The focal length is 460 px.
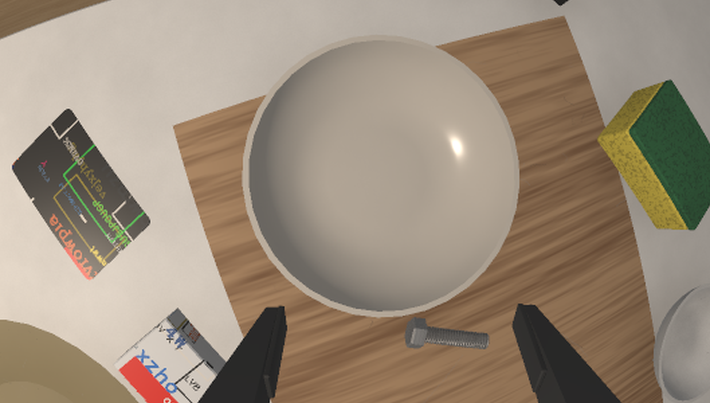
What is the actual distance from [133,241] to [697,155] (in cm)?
35.2

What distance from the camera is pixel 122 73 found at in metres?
0.235

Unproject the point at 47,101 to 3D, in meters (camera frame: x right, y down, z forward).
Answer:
(-0.184, -0.055, 0.228)

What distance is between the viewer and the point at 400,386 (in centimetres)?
25.6

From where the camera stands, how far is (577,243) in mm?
273

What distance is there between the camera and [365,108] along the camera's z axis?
24.9 cm

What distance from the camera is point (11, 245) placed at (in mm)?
224

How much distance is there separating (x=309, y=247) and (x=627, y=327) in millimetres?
229

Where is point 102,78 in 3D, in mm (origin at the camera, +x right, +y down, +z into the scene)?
(-147, -68, 233)

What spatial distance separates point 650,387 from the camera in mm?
284

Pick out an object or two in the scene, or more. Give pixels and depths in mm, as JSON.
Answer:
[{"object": "sponge", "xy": [663, 156], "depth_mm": 240}, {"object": "bolt", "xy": [442, 336], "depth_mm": 247}, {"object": "bowl", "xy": [380, 176], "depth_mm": 251}, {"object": "box", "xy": [181, 374], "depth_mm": 214}, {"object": "card", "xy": [79, 195], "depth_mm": 231}]

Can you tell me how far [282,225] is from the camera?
23.0 centimetres

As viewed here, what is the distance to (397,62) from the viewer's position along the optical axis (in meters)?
0.234
